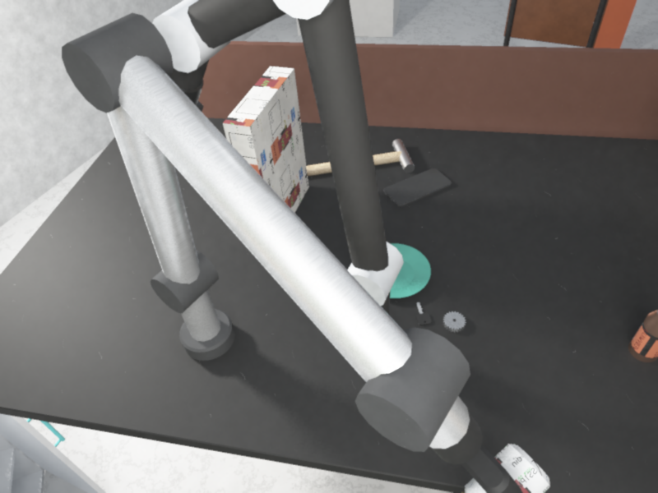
[INFO] direct distance the gear near (454,321)–the box near (272,134): 49.1 cm
[INFO] closer to viewer the gear near (454,321) vs the surface at (202,11): The surface at (202,11)
[INFO] more remote of the surface at (124,254) and the surface at (343,85): The surface at (124,254)
[INFO] distance camera to the surface at (221,473): 169.6 cm
[INFO] the surface at (427,260) camera range: 102.3 cm
[INFO] the surface at (297,45) vs the box near (272,134) closest: The box near (272,134)
[INFO] the surface at (494,217) depth from viewpoint: 111.7 cm
[INFO] the surface at (427,260) ↔ the surface at (124,254) distance: 65.4 cm
